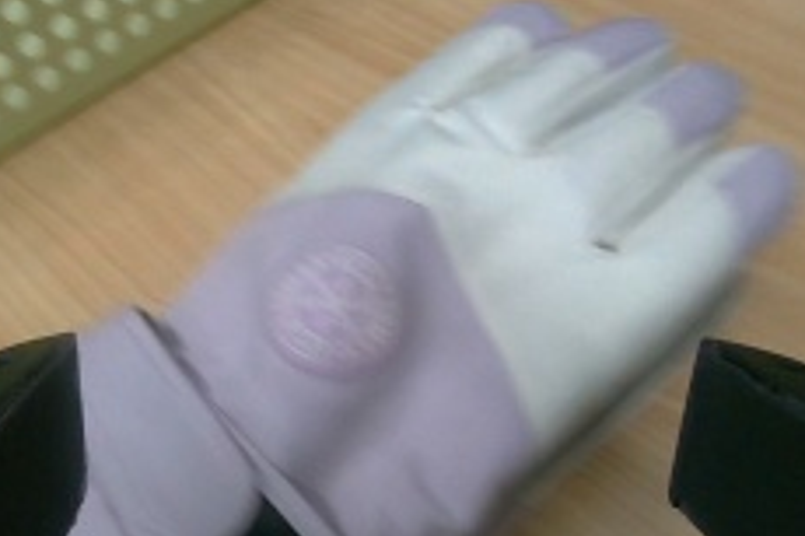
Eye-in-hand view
Which would survive longer if the image were gradually cropped from the left: the top glove or the round lilac emblem?
A: the round lilac emblem
B: the top glove
B
Reading this image like a line of English text, which would you reach first, the top glove or the round lilac emblem?
A: the top glove
B: the round lilac emblem
B
